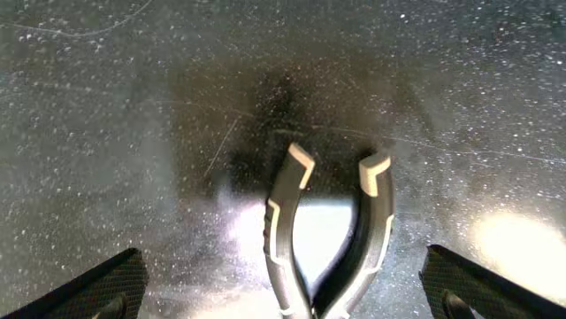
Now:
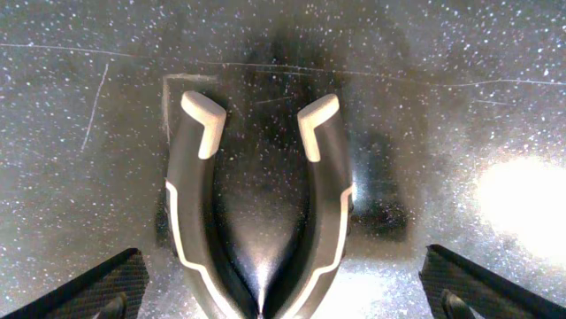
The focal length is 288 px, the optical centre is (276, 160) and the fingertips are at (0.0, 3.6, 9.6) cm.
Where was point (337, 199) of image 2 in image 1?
[384, 223]
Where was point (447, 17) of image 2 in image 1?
[459, 110]
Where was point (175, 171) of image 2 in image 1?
[278, 195]
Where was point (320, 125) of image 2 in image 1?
[379, 173]
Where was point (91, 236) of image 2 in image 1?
[196, 236]
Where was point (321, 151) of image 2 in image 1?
[378, 190]
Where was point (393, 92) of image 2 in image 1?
[422, 153]
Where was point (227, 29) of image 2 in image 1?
[319, 105]
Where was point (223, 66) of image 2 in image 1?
[312, 127]
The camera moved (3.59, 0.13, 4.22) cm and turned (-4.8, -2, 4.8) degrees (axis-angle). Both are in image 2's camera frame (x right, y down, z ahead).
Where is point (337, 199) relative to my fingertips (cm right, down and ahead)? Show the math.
In image 1: (384, 223)
Lens distortion: small
Without the rotation = (384, 223) rotated by (4.8, 2, -4.8) degrees = (398, 189)
Parallax in x = 398 - 337 = 61 px
Pixels from centre = 398 - 276 = 122 px
Depth = (focal length · move right - pixels from centre · move ahead) / parallax = (288 · 3.59 - 122 · 4.22) / 61 = (1033.92 - 514.84) / 61 = 519.08 / 61 = 8.5 cm
Right of the camera = (x - centre x) · depth / focal length = (337 - 276) · 8.5 / 288 = 1.8 cm
Down from the camera = (y - centre y) · depth / focal length = (199 - 160) · 8.5 / 288 = 1.2 cm
Offset = (right, down, depth) - fingertips = (1.8, 1.2, 8.5) - (0.0, 3.6, 9.6) = (1.8, -2.4, -1.1) cm
Between the fingers? no
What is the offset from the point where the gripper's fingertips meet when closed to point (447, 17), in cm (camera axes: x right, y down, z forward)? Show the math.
In image 1: (459, 110)
Lens distortion: small
Without the rotation = (459, 110) rotated by (4.8, 2, -4.8) degrees = (471, 67)
Parallax in y = 67 - 17 = 50 px
Pixels from centre = 67 - 160 = -93 px
Depth = (focal length · move down - pixels from centre · move ahead) / parallax = (288 · 0.13 - (-93) · 4.22) / 50 = (37.44 - (-392.46)) / 50 = 429.9 / 50 = 8.6 cm
Right of the camera = (x - centre x) · depth / focal length = (447 - 276) · 8.6 / 288 = 5.1 cm
Down from the camera = (y - centre y) · depth / focal length = (17 - 160) · 8.6 / 288 = -4.3 cm
Offset = (right, down, depth) - fingertips = (5.1, -4.3, 8.6) - (0.0, 3.6, 9.6) = (5.1, -7.9, -1.0) cm
Between the fingers? no
